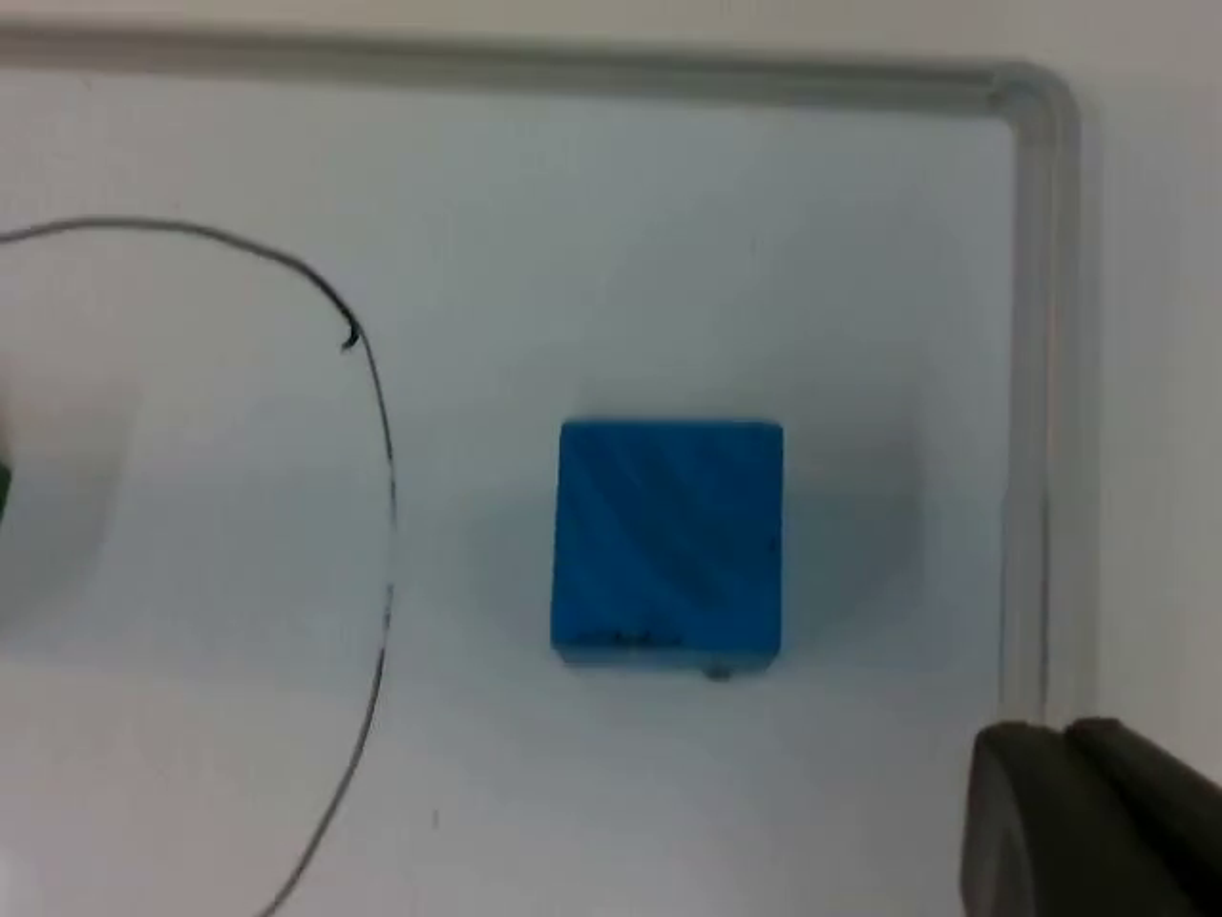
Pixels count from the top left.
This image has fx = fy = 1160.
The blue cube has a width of 5 cm.
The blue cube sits 24 cm from the camera.
